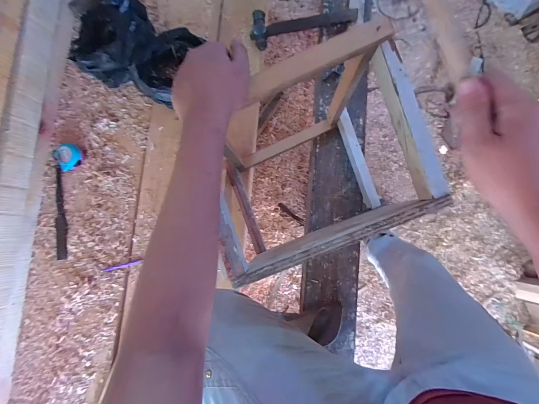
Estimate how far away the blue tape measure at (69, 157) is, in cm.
67.4
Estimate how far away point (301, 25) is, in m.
0.71
